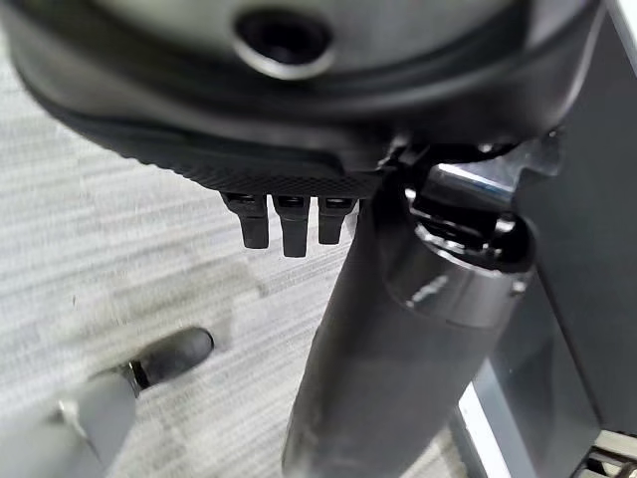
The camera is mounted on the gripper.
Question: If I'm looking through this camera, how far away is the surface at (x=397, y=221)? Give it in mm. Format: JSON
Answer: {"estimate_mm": 60}

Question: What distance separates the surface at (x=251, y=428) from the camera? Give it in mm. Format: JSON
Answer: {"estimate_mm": 561}

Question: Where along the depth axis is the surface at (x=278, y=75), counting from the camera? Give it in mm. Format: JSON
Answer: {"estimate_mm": 47}

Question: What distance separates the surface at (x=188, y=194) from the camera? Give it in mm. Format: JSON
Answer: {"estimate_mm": 572}

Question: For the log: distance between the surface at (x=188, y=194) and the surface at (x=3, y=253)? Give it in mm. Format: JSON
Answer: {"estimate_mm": 286}

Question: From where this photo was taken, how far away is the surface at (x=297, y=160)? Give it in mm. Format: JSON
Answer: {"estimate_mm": 61}

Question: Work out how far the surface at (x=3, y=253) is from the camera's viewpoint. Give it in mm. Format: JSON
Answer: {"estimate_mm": 461}

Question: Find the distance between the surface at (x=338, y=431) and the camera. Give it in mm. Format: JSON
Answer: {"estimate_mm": 77}

